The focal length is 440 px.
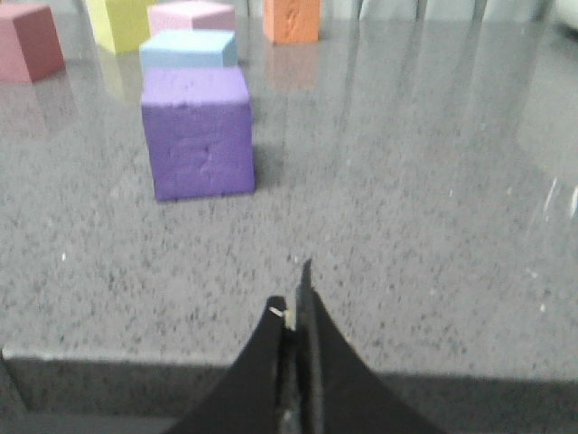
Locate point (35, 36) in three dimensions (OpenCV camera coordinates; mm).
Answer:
(-242, -164, 433)

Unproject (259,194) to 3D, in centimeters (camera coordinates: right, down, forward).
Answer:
(-1.6, -0.7, 27.3)

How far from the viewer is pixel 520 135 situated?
1.139 ft

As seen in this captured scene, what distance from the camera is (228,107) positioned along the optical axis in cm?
24.2

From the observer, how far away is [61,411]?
190 mm

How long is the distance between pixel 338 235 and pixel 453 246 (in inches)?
2.35

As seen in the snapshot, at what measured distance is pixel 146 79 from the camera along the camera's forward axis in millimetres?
264

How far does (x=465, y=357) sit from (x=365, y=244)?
0.07 metres

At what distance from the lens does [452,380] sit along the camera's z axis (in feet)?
0.56

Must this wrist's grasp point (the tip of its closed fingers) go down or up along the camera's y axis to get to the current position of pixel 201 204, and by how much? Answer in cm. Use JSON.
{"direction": "up", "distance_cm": 3.3}

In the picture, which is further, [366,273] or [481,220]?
[481,220]

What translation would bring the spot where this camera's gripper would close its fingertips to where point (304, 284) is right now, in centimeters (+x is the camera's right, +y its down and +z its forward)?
(0.2, -1.2, -0.3)

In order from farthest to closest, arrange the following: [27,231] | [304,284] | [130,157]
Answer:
1. [130,157]
2. [27,231]
3. [304,284]

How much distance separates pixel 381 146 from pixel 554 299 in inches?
6.36

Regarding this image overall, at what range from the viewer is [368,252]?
0.23m

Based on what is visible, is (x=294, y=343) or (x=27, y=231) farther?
(x=27, y=231)

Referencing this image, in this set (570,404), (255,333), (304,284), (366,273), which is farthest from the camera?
(366,273)

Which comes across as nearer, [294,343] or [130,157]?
[294,343]

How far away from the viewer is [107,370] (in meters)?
0.18

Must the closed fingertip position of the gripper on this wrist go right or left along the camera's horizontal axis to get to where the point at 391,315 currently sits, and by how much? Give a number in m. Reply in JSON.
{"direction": "right", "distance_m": 0.043}

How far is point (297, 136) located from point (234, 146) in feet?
0.33

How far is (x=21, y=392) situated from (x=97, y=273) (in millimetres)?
57

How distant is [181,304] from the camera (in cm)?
19.8

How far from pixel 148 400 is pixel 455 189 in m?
0.21

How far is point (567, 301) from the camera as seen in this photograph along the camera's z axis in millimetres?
201

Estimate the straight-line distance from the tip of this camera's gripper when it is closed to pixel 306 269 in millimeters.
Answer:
18

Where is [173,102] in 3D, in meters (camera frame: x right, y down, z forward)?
(-0.060, -0.055, 0.237)
